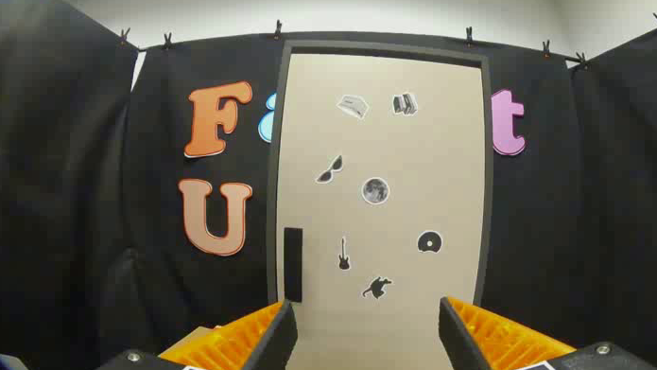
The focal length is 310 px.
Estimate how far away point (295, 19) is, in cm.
121.5
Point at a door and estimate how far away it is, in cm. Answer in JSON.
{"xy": [384, 333], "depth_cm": 50.2}
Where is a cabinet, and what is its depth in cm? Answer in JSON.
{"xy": [381, 229], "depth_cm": 50.3}
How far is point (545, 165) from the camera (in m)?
1.065
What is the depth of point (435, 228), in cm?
50.8
